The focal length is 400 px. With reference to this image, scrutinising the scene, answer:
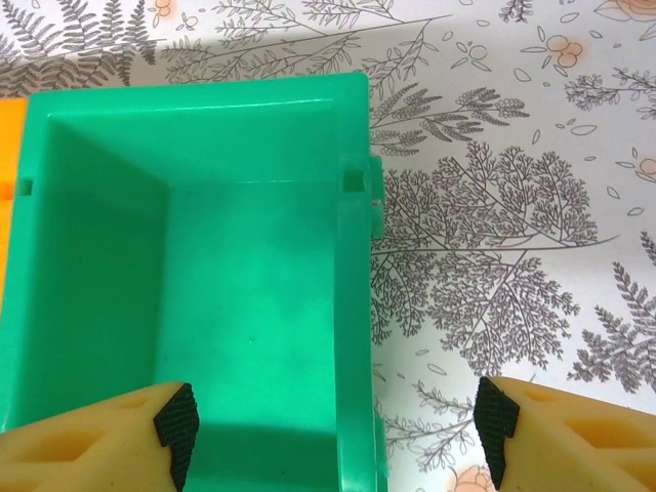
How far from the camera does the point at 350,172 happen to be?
0.118m

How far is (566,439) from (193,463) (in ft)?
0.581

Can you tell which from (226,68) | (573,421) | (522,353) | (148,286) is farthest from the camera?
(226,68)

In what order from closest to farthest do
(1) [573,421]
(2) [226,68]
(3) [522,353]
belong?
(1) [573,421], (3) [522,353], (2) [226,68]

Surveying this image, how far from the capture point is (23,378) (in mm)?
127

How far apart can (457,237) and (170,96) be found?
133 mm

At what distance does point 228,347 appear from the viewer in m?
0.193

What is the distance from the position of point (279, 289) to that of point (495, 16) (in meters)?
0.173

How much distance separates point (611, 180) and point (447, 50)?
9.9cm

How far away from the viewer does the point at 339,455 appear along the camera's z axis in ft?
0.352

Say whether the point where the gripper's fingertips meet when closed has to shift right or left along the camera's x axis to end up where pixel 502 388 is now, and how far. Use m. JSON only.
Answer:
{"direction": "right", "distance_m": 0.034}

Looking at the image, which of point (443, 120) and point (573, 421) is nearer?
point (573, 421)

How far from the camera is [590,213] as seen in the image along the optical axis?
0.179 meters

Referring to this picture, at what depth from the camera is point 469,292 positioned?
18.2cm

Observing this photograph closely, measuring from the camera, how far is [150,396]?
0.081 m

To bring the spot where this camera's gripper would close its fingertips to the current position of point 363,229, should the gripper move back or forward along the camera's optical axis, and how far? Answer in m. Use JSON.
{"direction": "forward", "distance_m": 0.021}

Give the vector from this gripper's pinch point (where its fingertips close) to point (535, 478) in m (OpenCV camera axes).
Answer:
(0.034, 0.005, -0.024)

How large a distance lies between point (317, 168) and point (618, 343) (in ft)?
0.493

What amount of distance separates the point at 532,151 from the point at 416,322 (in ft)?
0.318

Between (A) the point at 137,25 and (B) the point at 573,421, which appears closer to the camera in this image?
(B) the point at 573,421

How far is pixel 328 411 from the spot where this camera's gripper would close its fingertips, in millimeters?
98

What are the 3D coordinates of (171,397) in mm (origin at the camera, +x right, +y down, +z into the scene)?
(-33, 31, 81)

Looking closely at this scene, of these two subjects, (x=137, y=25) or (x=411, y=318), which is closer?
(x=411, y=318)

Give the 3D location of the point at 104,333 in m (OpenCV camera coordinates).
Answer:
(-0.094, 0.037, 0.165)

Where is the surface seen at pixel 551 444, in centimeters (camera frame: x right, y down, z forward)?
(3.6, 3.2, 6.4)

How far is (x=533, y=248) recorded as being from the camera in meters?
0.181

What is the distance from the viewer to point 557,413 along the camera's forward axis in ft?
0.233
